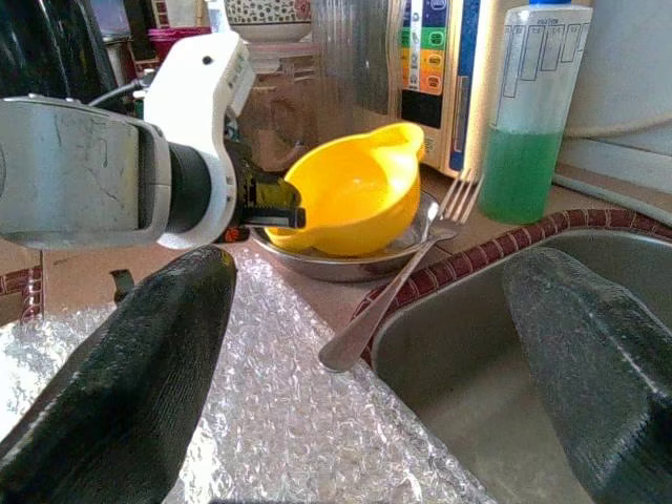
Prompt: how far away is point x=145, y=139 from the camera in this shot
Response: Approx. 171 millimetres.

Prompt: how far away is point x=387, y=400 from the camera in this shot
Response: Approx. 193 millimetres.

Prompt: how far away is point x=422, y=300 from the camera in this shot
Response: Approx. 313 millimetres.

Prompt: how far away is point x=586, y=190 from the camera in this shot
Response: Approx. 425 millimetres.

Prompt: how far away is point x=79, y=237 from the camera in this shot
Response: Approx. 150 millimetres.

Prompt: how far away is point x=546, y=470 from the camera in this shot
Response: Approx. 337 millimetres.

